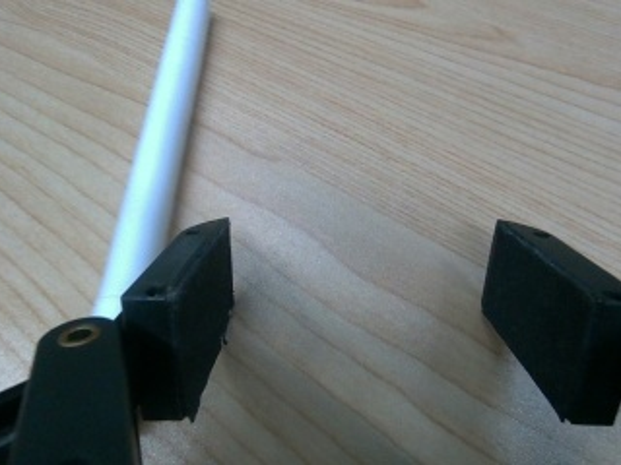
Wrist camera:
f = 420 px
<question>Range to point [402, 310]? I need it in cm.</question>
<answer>10.7 cm</answer>
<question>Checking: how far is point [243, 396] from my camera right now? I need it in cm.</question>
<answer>9.8 cm</answer>
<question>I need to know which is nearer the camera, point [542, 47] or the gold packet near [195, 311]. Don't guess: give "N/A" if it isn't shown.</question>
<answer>N/A</answer>
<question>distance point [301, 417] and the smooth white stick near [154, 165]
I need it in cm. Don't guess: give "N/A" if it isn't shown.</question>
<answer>7.9 cm</answer>
